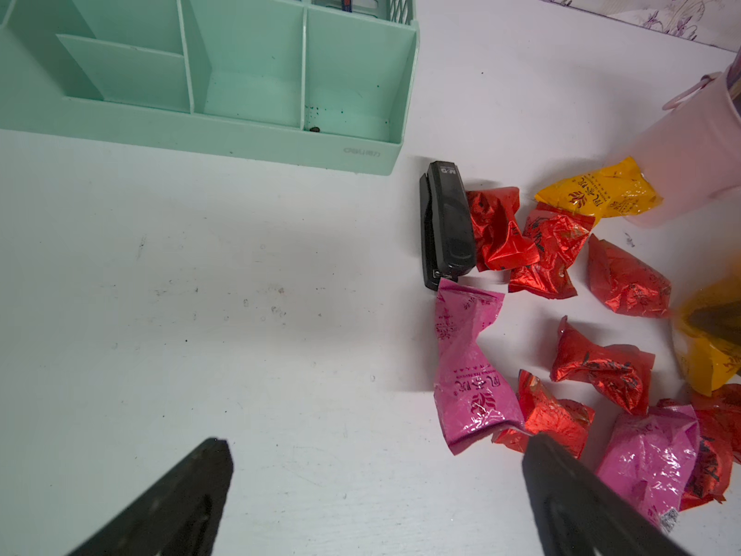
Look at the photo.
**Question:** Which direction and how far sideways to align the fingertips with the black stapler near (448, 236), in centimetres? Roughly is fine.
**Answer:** 5 cm right

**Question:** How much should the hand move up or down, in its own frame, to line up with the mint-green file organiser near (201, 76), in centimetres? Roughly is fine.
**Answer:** 11 cm up

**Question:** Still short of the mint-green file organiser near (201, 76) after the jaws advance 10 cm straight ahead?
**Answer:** yes

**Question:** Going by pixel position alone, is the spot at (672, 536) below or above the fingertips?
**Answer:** below

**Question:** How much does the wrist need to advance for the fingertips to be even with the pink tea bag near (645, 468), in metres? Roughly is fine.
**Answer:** 0.07 m

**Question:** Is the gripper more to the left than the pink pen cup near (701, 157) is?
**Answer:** yes

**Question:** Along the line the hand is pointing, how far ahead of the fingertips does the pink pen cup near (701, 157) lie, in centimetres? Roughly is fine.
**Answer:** 22 cm

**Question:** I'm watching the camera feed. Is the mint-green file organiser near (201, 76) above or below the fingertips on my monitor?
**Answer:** above

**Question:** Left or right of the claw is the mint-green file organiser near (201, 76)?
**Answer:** left

